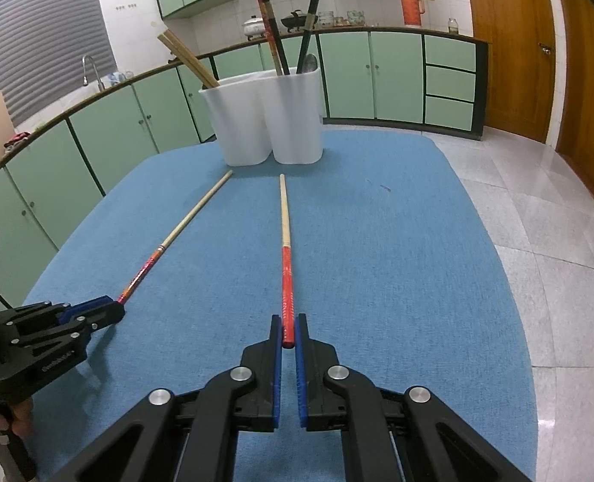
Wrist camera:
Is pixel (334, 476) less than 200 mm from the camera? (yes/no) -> yes
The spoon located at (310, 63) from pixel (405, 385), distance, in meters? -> 0.322 m
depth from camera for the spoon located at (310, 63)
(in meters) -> 0.258 m
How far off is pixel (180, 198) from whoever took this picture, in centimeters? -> 31.8 cm
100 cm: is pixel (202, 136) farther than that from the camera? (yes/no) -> yes
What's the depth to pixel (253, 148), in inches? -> 13.1 in
